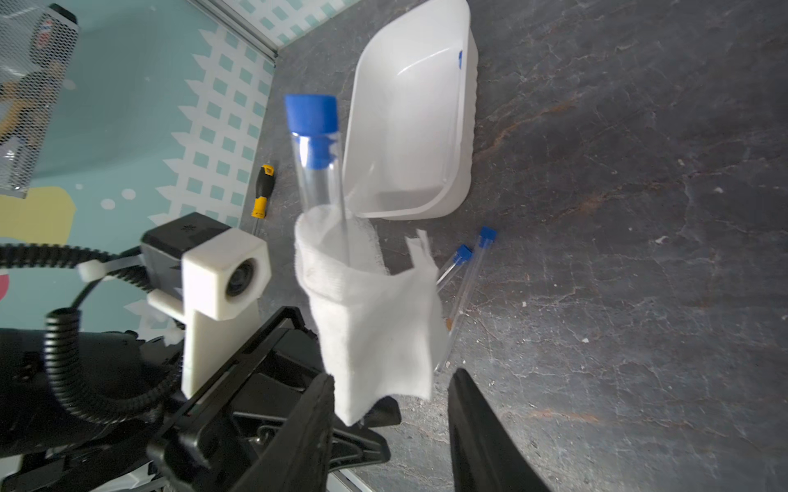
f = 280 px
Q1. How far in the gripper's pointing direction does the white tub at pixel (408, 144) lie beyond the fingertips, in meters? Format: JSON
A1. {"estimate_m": 0.341}

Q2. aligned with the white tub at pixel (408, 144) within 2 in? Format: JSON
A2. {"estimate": true}

